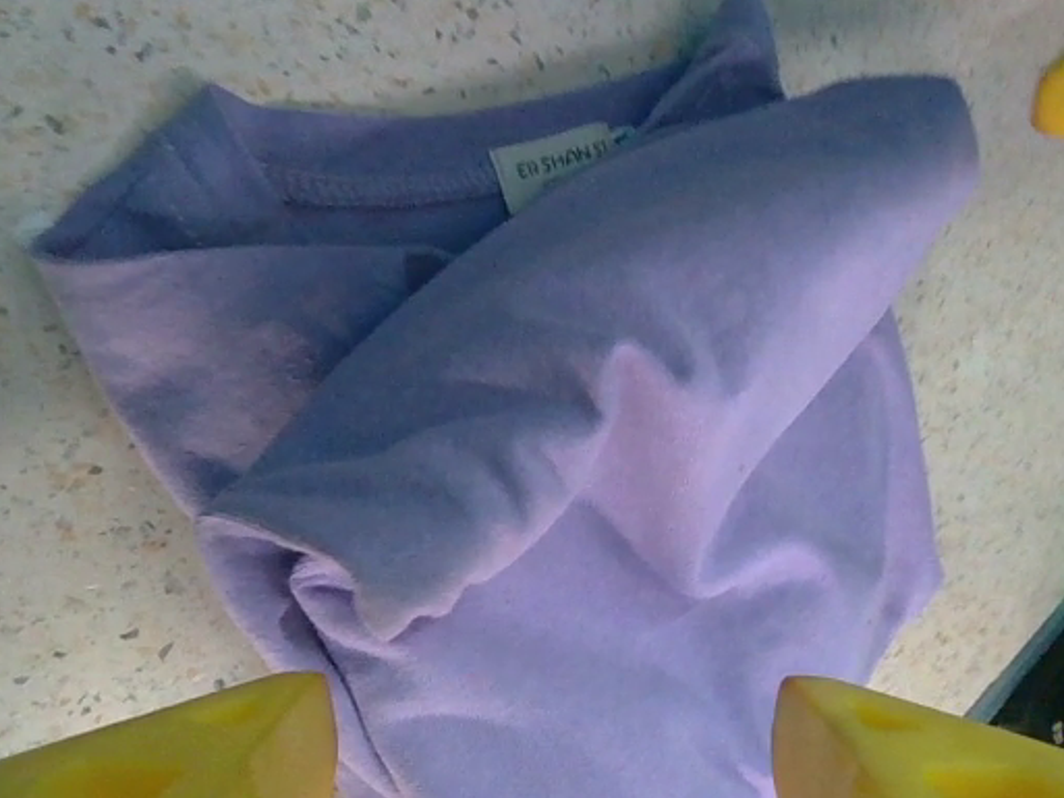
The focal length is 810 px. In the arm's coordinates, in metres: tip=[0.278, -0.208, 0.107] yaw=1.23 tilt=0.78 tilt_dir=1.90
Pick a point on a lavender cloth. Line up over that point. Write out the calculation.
Lavender cloth: at (563, 475)
Spot straight below the gripper: (375, 631)
Gap right in the image ≈ 0.022 m
Gap up in the image ≈ 0.026 m
Image right, in the arm's axes = (cos(yaw), sin(yaw)) = (cos(1.23), sin(1.23)) = (0.334, 0.942)
Image up, in the arm's axes = (-sin(yaw), cos(yaw)) = (-0.942, 0.334)
Move = gap right × image right + gap up × image up = 0.022 × (0.334, 0.942) + 0.026 × (-0.942, 0.334) = (-0.017, 0.029) m
Goal = tip + move = (0.278, -0.208) + (-0.017, 0.029) = (0.261, -0.179) m
Distance to move = √((-0.017)² + 0.029²) = 0.034 m
Lined up to begin with (within 0.02 m)? 0.034 ≥ 0.02, so no
